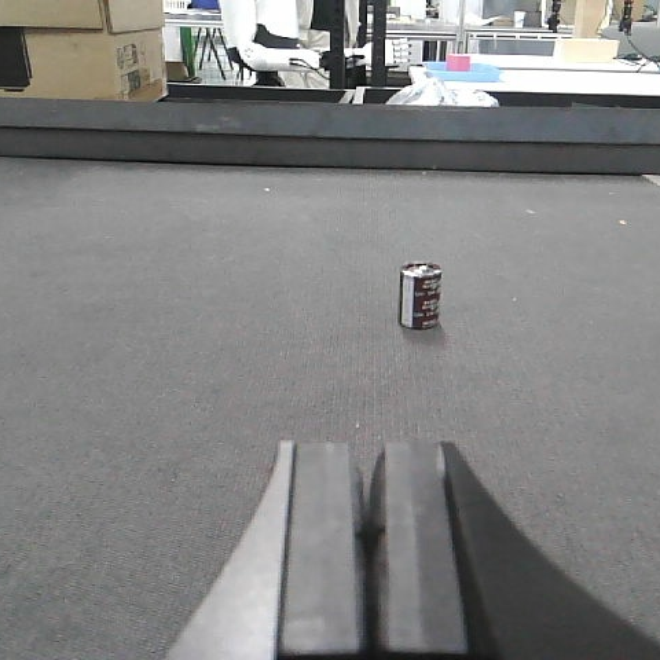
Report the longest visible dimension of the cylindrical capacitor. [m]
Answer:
0.048 m.
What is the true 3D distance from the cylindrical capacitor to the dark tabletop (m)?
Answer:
0.198 m.
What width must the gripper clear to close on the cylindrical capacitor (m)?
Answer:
0.030 m.
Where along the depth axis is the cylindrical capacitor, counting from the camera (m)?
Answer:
0.478 m.
